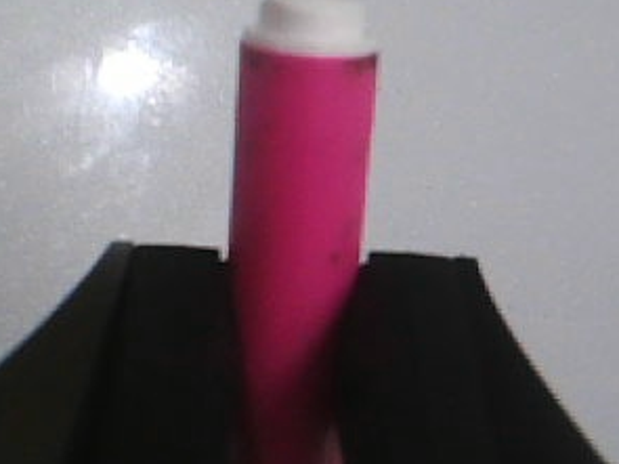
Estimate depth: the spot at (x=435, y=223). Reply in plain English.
The spot at (x=435, y=223) lies at roughly 29.8 cm from the camera.

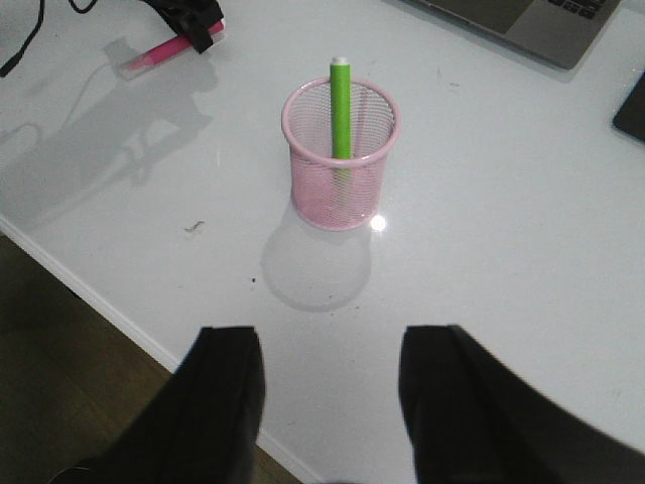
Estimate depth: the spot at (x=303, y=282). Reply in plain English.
The spot at (x=303, y=282) lies at roughly 40.8 cm from the camera.

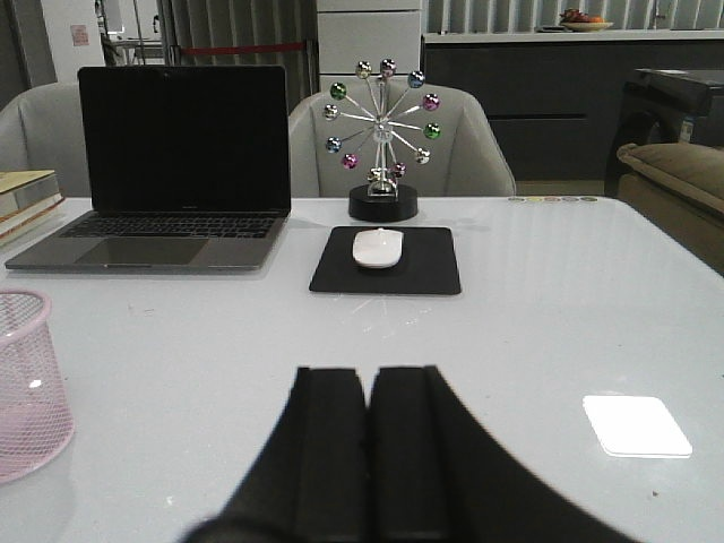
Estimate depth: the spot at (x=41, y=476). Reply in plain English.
The spot at (x=41, y=476) lies at roughly 35.8 cm from the camera.

